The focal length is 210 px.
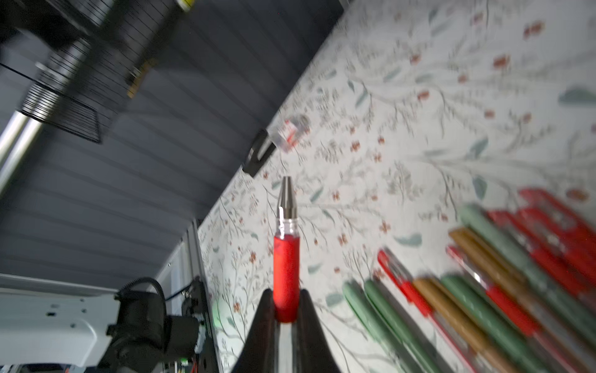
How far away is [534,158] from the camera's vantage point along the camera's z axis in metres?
0.18

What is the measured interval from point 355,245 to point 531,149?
0.18m

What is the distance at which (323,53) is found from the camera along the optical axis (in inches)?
20.98

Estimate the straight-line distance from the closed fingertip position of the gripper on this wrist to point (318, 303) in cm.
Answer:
19.2

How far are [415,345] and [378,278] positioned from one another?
0.197ft

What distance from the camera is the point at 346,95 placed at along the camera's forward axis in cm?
40.0

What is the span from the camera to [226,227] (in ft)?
1.61

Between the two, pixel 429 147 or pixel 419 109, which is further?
pixel 419 109

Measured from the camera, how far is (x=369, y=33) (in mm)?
435

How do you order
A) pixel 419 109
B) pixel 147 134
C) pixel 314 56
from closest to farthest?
pixel 419 109, pixel 147 134, pixel 314 56

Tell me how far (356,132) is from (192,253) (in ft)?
1.61

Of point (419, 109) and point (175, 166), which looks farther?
point (175, 166)

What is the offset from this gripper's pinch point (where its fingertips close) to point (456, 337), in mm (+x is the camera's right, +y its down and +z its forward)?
(135, 65, 73)

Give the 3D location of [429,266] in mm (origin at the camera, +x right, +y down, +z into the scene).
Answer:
(136, 75, 202)

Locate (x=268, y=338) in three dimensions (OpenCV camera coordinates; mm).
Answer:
(-6, 43, 62)

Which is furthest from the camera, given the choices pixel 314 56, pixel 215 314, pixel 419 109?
pixel 314 56

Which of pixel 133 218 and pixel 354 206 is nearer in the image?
pixel 354 206

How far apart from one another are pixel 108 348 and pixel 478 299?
40.9cm

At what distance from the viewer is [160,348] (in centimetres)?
30.9

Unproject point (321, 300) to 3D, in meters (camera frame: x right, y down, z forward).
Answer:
(0.041, 0.136, 0.260)

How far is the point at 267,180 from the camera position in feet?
1.50

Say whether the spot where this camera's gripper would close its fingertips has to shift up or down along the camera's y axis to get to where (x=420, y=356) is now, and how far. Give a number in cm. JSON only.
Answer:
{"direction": "down", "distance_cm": 8.2}

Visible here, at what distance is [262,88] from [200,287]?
0.47 meters

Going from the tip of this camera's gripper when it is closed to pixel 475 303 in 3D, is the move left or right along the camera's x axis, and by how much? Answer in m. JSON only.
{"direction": "right", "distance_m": 0.145}

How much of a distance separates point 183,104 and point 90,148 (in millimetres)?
211

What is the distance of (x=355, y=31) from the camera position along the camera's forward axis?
0.47m

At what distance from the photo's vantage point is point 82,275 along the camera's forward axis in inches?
21.44
